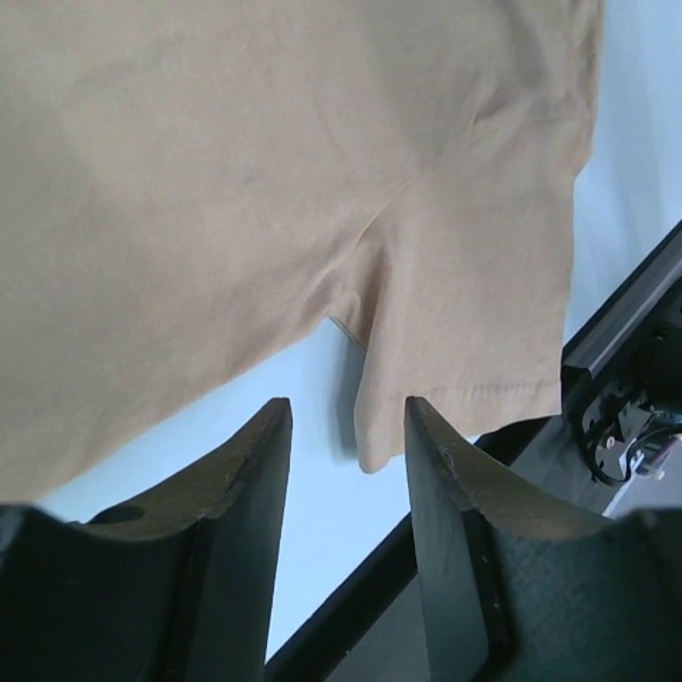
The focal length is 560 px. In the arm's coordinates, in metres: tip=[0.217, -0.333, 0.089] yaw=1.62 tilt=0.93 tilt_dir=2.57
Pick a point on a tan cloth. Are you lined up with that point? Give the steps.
Tan cloth: at (142, 191)
Going straight down, the gripper lands at: (219, 366)
Offset right in the image ≈ -0.025 m
Offset up in the image ≈ 0.063 m
Image right, in the arm's axes = (cos(yaw), sin(yaw)) = (cos(1.62), sin(1.62)) = (-0.049, 0.999)
Image up, in the arm's axes = (-sin(yaw), cos(yaw)) = (-0.999, -0.049)
Move = offset right × image right + offset up × image up = -0.025 × (-0.049, 0.999) + 0.063 × (-0.999, -0.049) = (-0.062, -0.028) m
New position = tip + move = (0.217, -0.333) + (-0.062, -0.028) = (0.155, -0.361) m
Length of the move = √((-0.062)² + (-0.028)²) = 0.068 m
Lined up (within 0.02 m)? 0.068 ≥ 0.02, so no
